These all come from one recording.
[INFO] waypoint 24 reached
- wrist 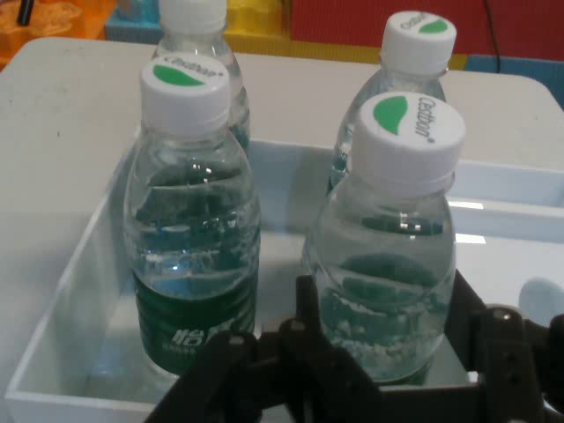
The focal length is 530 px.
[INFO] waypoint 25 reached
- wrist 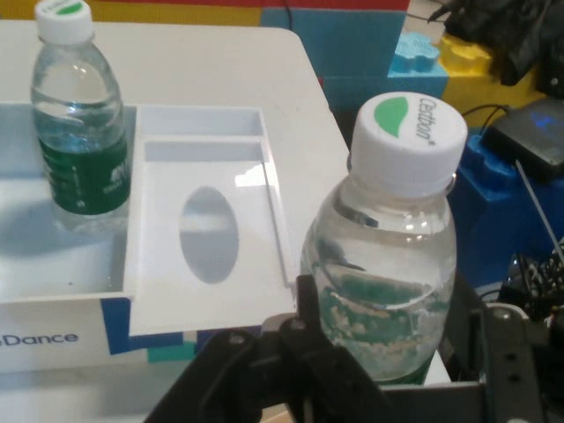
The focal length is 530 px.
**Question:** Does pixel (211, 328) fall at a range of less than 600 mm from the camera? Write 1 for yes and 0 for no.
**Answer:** 1

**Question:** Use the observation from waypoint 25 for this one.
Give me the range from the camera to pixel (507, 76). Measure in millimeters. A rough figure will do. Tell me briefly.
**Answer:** The camera is 1222 mm from pixel (507, 76).

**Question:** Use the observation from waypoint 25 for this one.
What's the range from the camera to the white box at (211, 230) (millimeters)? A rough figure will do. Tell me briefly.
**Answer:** Around 370 mm.

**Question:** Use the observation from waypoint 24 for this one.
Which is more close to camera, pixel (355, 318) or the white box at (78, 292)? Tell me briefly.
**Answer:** That would be pixel (355, 318).

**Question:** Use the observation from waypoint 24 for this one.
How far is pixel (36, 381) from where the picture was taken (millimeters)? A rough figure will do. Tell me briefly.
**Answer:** Estimated at 229 mm.

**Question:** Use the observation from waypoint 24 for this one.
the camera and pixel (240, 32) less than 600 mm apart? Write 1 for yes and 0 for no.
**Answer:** 0

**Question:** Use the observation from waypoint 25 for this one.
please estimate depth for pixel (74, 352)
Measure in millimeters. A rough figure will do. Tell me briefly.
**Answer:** 346 mm.

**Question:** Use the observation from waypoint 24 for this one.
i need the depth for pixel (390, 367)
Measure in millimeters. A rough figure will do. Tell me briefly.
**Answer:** Looks like 184 mm.

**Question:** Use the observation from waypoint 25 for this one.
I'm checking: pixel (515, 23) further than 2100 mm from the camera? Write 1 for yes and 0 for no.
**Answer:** 0

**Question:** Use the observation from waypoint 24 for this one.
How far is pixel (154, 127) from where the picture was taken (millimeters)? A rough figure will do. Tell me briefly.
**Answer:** 191 mm or so.

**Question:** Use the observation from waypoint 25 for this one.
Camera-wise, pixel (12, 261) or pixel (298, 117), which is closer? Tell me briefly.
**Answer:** Pixel (12, 261) is closer.

